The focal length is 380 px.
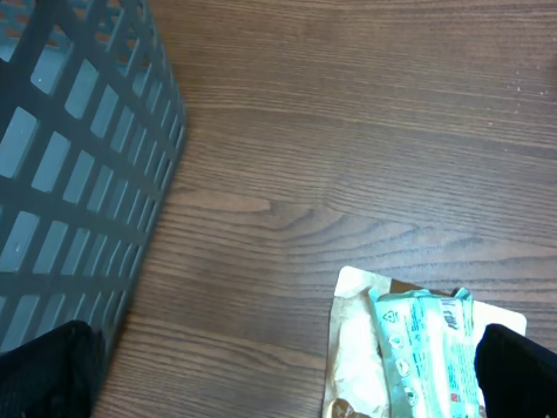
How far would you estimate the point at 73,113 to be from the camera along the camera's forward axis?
0.621 feet

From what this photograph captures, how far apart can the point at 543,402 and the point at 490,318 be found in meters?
0.275

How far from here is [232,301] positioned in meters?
0.334

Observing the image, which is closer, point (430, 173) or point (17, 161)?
point (17, 161)

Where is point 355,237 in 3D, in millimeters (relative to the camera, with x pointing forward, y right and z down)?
(337, 68, 25)

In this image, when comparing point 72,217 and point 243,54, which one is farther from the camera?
point 243,54

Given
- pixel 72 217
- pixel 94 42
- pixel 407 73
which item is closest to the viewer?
pixel 94 42

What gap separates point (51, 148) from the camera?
18.1cm

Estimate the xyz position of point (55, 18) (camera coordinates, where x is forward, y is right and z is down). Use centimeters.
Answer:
(16.1, -9.5, -8.1)

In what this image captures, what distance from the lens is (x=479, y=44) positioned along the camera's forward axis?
368 mm

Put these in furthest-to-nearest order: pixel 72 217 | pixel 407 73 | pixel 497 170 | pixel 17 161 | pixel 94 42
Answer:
pixel 407 73 → pixel 497 170 → pixel 72 217 → pixel 94 42 → pixel 17 161

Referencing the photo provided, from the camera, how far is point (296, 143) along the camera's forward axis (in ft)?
1.184

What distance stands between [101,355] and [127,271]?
0.070 metres

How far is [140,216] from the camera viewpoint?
0.994 ft

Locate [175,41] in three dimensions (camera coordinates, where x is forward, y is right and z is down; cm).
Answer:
(39.7, -10.8, -17.4)

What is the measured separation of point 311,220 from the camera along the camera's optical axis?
13.53 inches

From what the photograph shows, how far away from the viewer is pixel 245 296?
0.334 m

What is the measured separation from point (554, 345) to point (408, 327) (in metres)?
0.131

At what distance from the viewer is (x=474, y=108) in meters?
0.354

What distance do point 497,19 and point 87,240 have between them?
0.417 m

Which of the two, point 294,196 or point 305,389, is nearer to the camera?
point 305,389

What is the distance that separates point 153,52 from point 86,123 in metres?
0.084

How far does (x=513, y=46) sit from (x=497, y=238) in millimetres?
191
